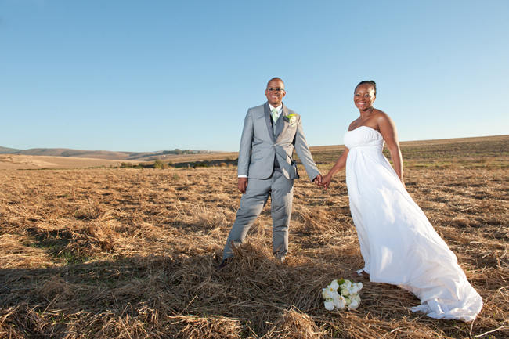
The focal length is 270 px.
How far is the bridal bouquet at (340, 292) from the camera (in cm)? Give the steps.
Edge pixels: (321, 295), (359, 295)
Physical size ~ 32.9 cm
Size in the image = 359 - 321 = 38 px
Distance = focal length * physical size / size in the image = 270 * 32.9 / 38 = 233.8 cm
